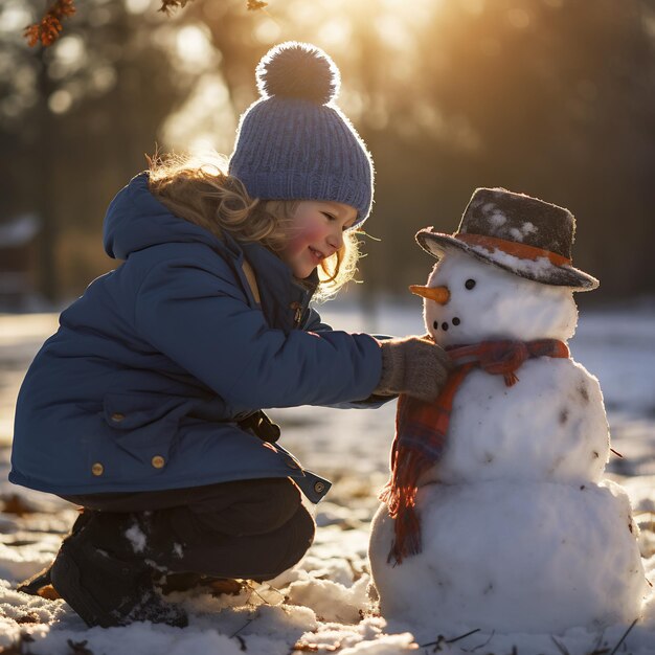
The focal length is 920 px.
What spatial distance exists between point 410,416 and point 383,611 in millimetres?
531

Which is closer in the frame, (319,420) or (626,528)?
(626,528)

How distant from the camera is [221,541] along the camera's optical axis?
2.57 meters

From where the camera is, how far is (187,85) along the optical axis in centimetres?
2412

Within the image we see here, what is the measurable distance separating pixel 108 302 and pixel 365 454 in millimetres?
3895

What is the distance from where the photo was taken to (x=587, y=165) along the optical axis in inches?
746

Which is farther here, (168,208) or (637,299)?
(637,299)

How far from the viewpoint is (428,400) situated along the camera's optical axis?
96.1 inches

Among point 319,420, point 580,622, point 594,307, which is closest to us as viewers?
point 580,622

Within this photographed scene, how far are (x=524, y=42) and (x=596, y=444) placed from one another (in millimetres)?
16694

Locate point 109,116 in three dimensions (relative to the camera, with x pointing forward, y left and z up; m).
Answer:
(26.81, 6.32, 6.11)

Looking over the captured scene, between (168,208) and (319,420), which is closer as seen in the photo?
(168,208)

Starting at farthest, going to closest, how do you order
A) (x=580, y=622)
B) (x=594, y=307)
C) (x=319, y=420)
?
(x=594, y=307), (x=319, y=420), (x=580, y=622)

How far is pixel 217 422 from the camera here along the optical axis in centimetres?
266

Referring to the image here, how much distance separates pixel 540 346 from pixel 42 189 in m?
26.3

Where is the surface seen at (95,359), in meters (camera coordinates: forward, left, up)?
(2.61, 0.65, -0.09)

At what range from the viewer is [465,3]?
697 inches

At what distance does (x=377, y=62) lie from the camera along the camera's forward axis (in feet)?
56.8

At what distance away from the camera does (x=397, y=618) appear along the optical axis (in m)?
2.42

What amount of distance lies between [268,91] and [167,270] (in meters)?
0.84

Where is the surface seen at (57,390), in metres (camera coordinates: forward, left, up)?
(2.58, 0.76, -0.18)

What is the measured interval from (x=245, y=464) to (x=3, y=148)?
2871cm

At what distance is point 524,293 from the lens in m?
2.47
